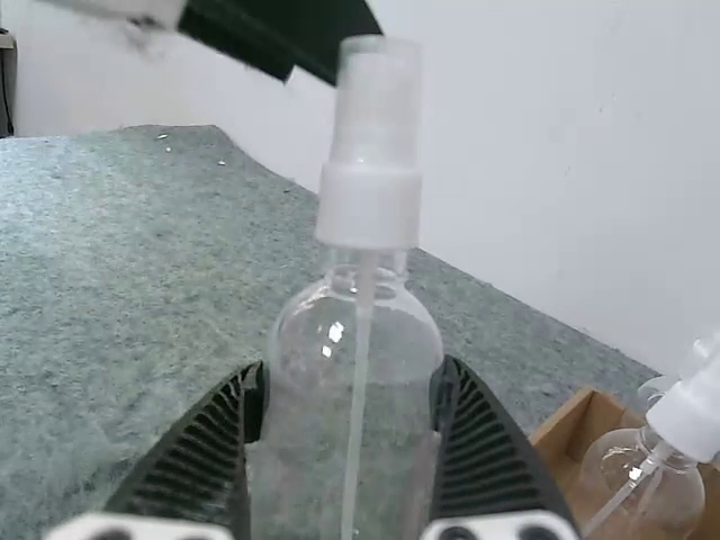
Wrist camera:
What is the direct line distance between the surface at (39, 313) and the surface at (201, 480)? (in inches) 12 inches
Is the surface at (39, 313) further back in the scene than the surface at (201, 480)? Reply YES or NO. YES
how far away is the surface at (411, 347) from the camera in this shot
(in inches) 5 inches
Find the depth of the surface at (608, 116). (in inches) 16 inches
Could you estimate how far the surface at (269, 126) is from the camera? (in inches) 25 inches
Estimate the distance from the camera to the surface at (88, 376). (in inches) 11 inches
